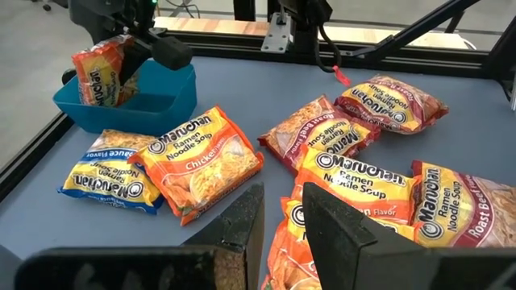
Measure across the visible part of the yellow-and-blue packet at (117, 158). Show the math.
Real size ≈ 9.9 cm
Endpoints: (109, 203), (123, 132)
Size in the image = √((123 - 109)² + (203 - 132)²) = 72 px
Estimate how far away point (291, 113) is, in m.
0.441
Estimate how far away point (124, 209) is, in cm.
33.0
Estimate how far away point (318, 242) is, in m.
0.085
